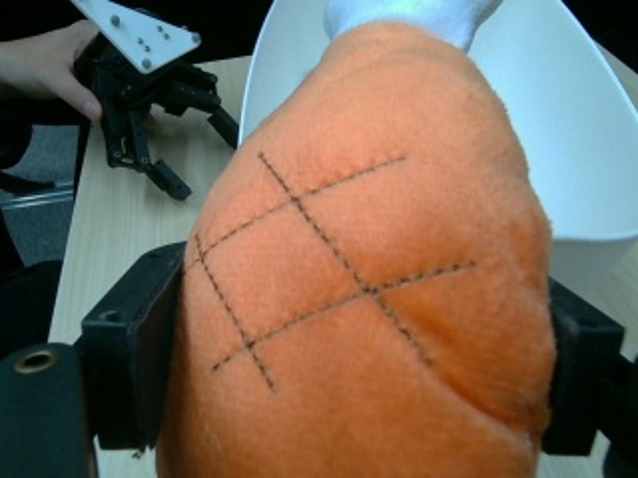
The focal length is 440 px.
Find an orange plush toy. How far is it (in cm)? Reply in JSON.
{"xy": [365, 347], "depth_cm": 5.7}
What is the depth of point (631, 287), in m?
0.313
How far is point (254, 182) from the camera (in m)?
0.071
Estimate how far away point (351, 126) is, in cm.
6.4
